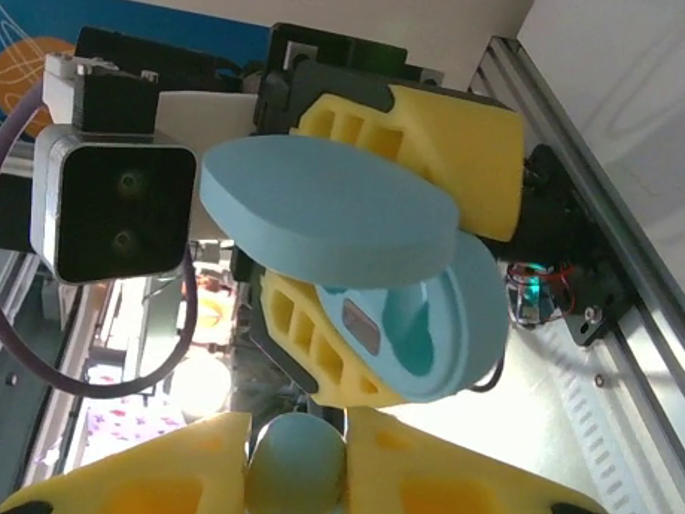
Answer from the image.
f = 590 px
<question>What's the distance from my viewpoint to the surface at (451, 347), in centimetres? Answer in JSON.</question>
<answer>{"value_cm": 11.2}</answer>
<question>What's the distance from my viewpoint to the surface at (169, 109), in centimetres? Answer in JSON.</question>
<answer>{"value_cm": 17.9}</answer>
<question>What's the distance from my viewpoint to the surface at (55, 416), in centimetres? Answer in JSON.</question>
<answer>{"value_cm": 467.9}</answer>
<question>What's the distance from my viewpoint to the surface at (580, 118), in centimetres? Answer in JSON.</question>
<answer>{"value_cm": 53.9}</answer>
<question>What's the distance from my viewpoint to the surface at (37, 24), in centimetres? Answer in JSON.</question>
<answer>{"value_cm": 65.8}</answer>
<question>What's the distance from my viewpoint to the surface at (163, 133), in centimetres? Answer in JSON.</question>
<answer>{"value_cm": 17.4}</answer>
